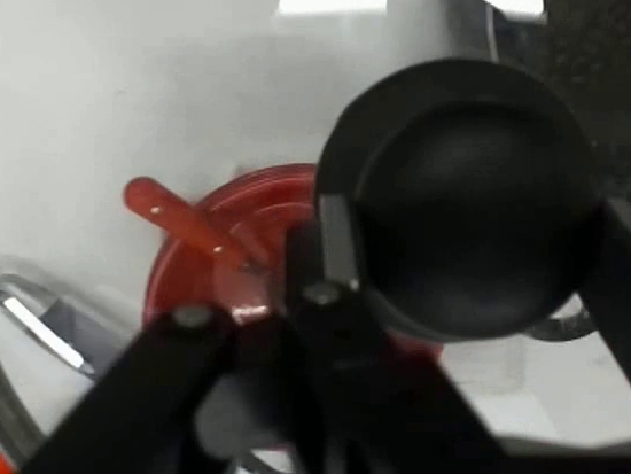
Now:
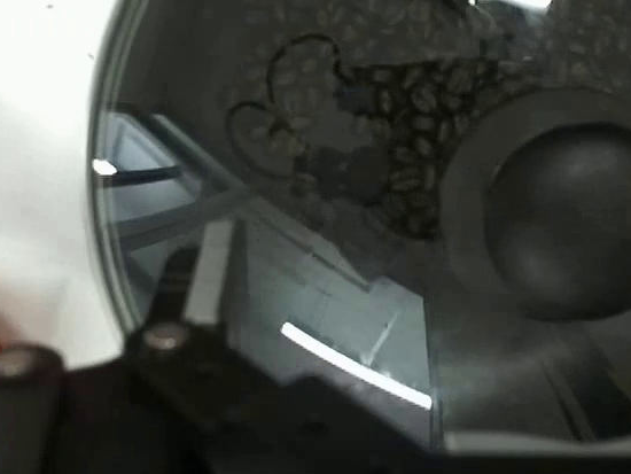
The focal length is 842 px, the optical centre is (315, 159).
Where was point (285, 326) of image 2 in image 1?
hidden
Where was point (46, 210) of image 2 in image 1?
hidden
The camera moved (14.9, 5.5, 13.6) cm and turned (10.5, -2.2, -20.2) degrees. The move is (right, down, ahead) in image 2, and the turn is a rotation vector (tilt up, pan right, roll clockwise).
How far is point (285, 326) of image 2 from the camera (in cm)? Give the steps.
Match in image 1: hidden, so can't triangulate
Depth ≈ 32.0 cm
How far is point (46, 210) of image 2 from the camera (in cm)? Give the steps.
Match in image 1: hidden, so can't triangulate
Depth ≈ 34.1 cm
